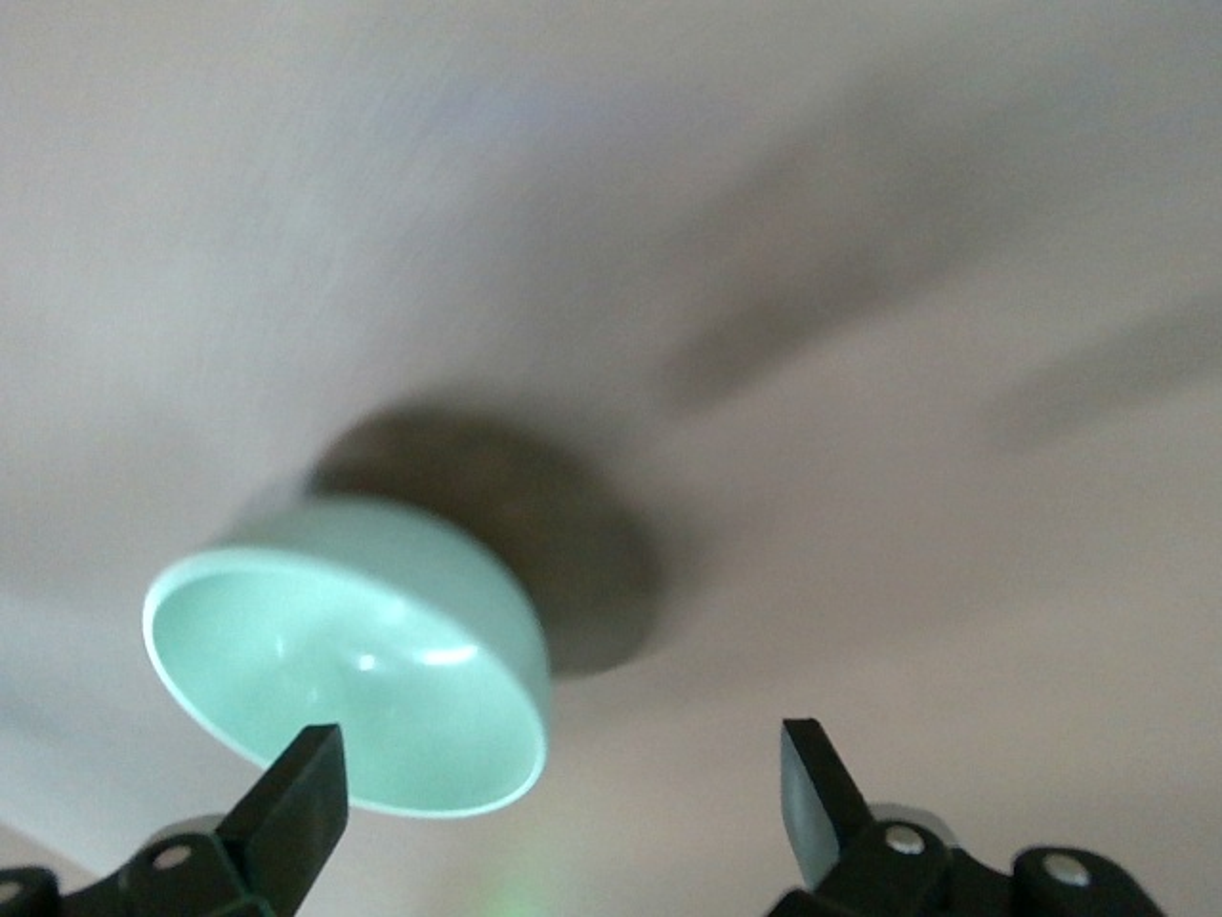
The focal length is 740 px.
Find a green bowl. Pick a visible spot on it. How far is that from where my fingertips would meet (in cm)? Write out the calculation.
Where the fingertips would meet: pixel (567, 730), depth: about 16.4 cm
Green bowl: pixel (358, 612), depth: about 28.3 cm
Forward = object depth - fingertip depth = 28.3 - 16.4 = 11.9 cm
Right of the fingertips: about -8.8 cm
Down from the fingertips: about -0.2 cm
Straight-line distance = sqrt(forward^2 + right^2 + down^2) = sqrt(11.9^2 + (-8.8)^2 + (-0.2)^2) = 14.8 cm
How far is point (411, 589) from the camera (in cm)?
20.5
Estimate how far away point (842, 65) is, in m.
0.152
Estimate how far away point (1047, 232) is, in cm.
16.4
